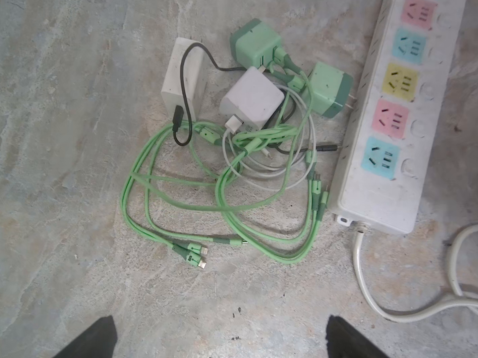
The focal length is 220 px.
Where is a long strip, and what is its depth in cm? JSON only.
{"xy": [397, 107], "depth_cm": 23.8}
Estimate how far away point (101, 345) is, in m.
0.081
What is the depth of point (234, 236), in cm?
25.2
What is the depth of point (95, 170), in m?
0.261
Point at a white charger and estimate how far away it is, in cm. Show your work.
Location: (252, 98)
Endpoints: (233, 86), (270, 117)
Span in the image = √((270 − 233)² + (117 − 86)²) = 48 px
Physical span ≈ 4.9 cm
Distance = focal length × physical span ÷ span in the image = 220 × 4.9 ÷ 48 = 22.5 cm
